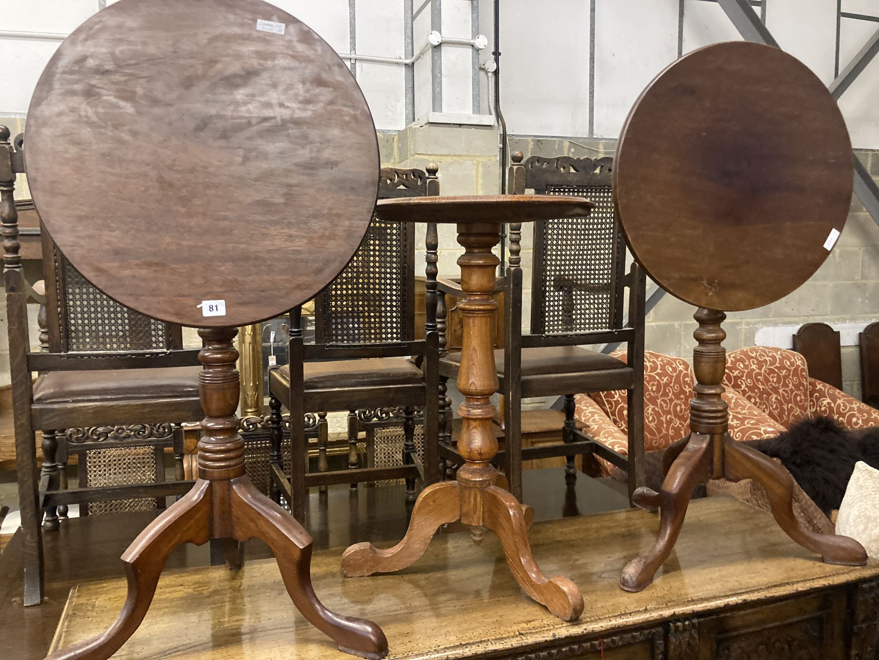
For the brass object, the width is 8 centimetres.
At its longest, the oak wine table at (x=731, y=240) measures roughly 100 centimetres.
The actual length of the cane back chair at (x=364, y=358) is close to 92 centimetres.
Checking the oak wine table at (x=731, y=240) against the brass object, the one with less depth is the oak wine table.
